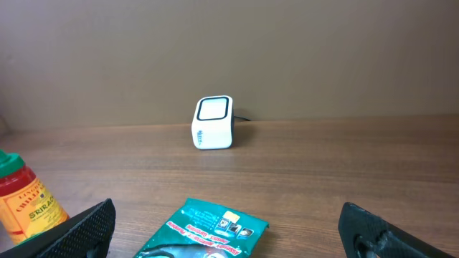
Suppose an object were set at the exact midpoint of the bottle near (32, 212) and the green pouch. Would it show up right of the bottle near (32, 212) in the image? yes
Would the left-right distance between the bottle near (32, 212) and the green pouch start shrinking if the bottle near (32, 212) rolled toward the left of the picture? no
